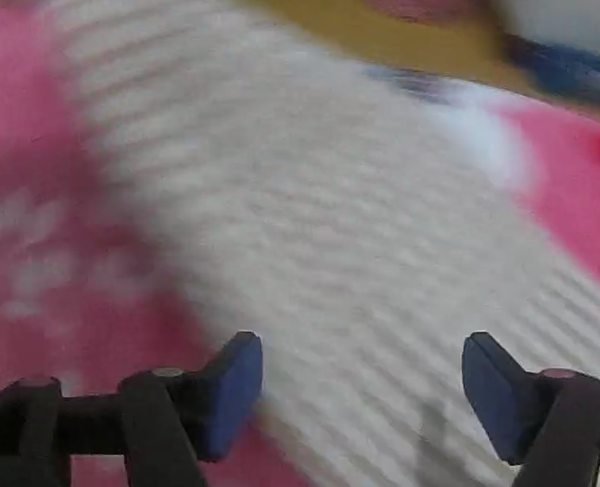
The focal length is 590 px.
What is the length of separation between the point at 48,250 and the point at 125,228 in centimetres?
3.7

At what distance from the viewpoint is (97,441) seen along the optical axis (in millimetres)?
88

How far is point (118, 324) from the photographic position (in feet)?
0.758

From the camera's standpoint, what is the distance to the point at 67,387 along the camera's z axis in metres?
0.210

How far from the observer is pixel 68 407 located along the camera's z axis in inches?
3.50

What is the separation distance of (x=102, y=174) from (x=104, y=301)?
0.239 feet

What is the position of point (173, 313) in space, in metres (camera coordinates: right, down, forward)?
(-0.052, 0.028, 0.238)

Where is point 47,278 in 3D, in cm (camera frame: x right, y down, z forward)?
(-10.9, 1.5, 23.8)

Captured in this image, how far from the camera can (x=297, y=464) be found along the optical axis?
0.198 m

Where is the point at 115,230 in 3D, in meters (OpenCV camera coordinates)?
(-0.083, -0.006, 0.259)

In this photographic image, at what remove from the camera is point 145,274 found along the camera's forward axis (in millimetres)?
248

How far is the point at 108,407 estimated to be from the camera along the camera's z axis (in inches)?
3.54

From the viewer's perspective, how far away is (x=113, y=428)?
8.8cm

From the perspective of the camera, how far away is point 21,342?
218mm
